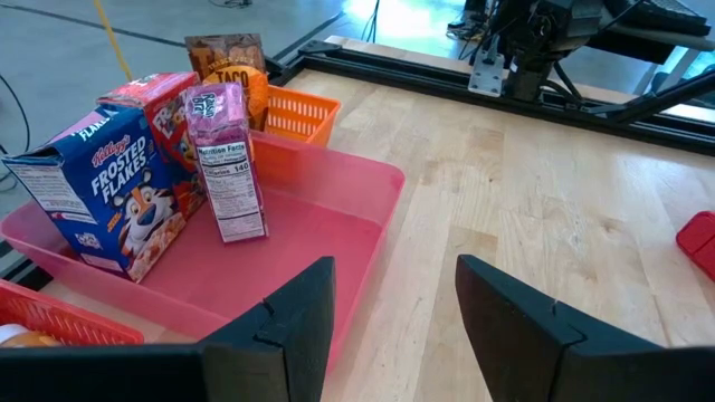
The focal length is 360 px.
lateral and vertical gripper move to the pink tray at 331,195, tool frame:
Left by 4.1 centimeters, down by 6.3 centimeters.
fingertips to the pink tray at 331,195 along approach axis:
25.5 centimeters.
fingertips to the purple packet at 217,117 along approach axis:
16.3 centimeters.
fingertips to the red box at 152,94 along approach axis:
18.9 centimeters.
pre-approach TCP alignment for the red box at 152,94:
Left by 17.0 centimeters, up by 4.1 centimeters.
